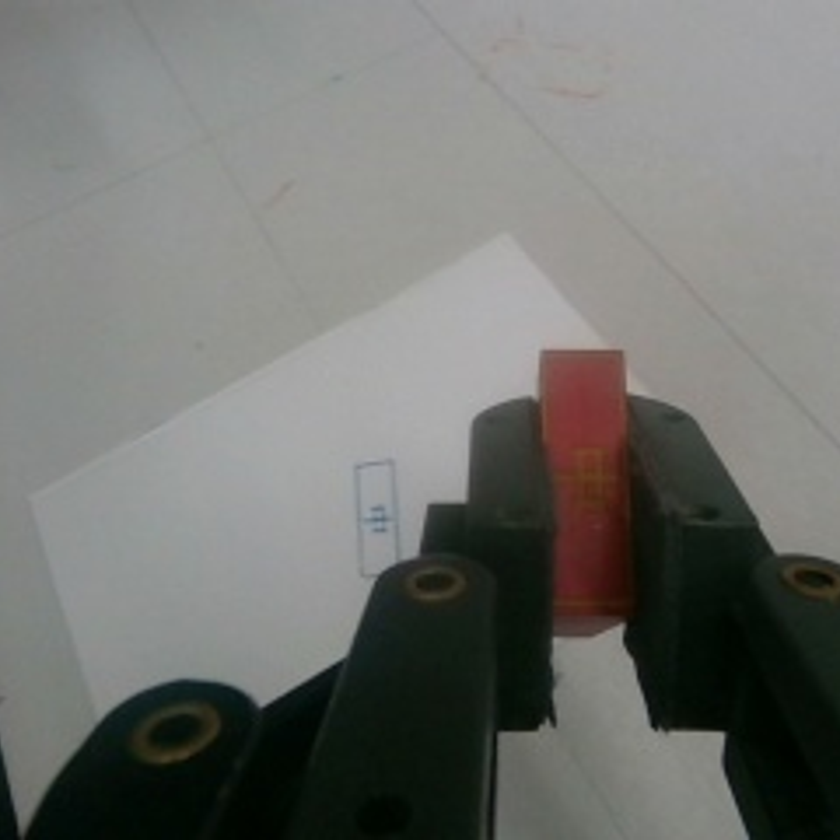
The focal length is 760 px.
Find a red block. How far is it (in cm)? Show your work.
Location: (586, 411)
Edge pixels: (581, 350), (591, 630)
Size in the image = sqrt((591 - 581)^2 + (630 - 350)^2) = 280 px
Actual size ≈ 3.7 cm
Depth = focal length * actual size / size in the image = 760 * 3.7 / 280 = 10.0 cm
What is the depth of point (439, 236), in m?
0.227
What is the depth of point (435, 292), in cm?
21.7
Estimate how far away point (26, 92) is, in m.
0.281
